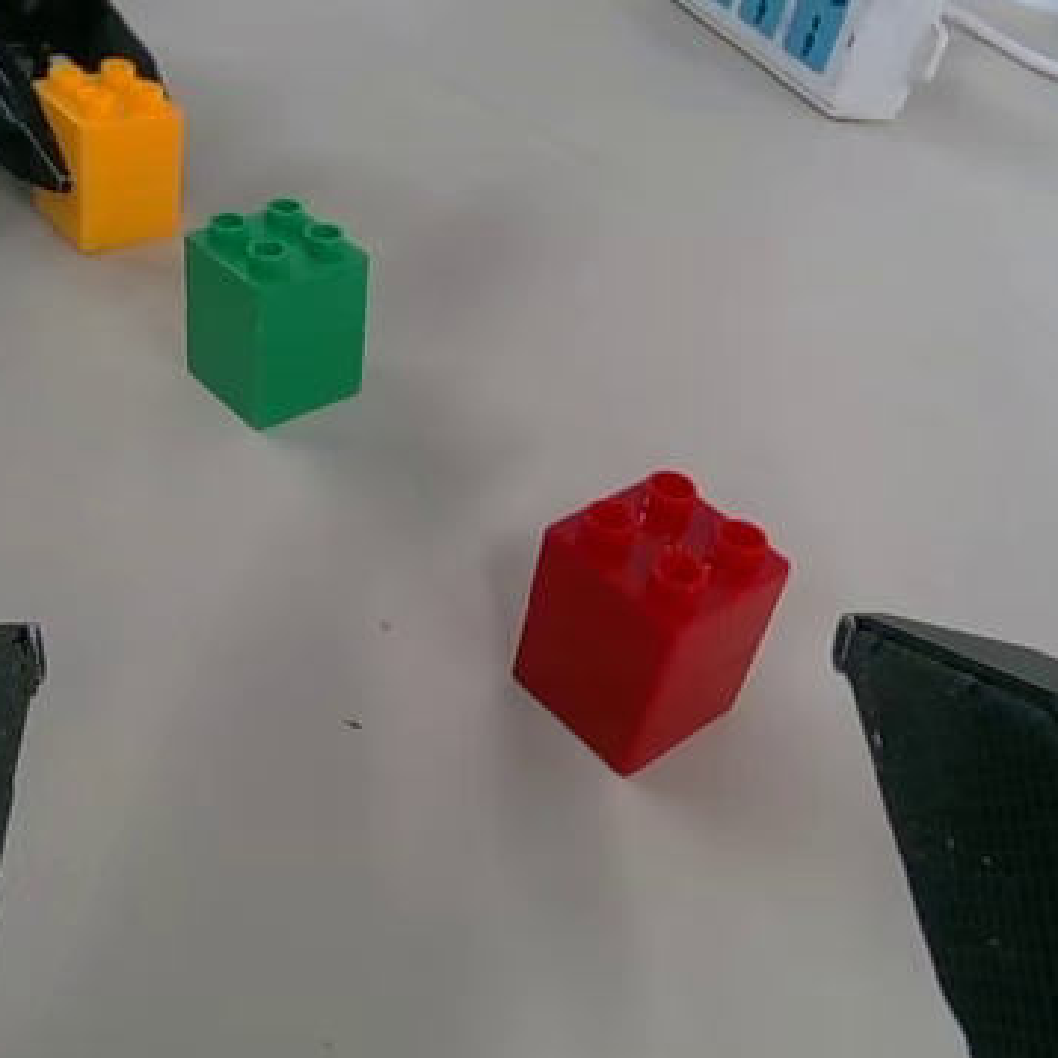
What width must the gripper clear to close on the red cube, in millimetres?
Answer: 48 millimeters
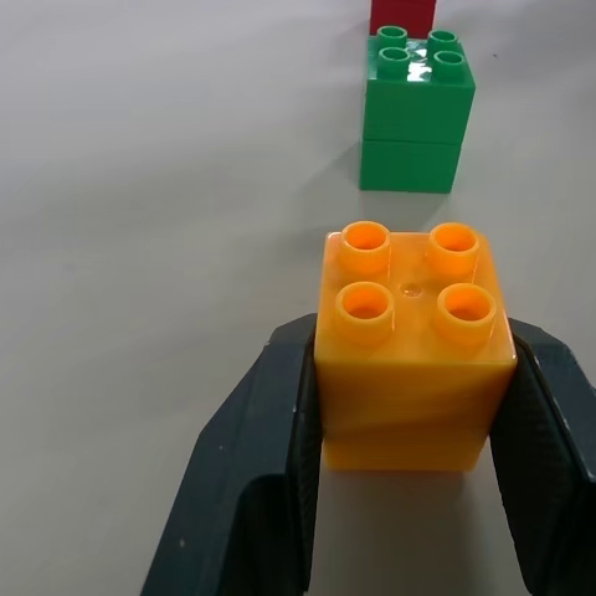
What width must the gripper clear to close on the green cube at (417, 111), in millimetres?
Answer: 31 millimeters
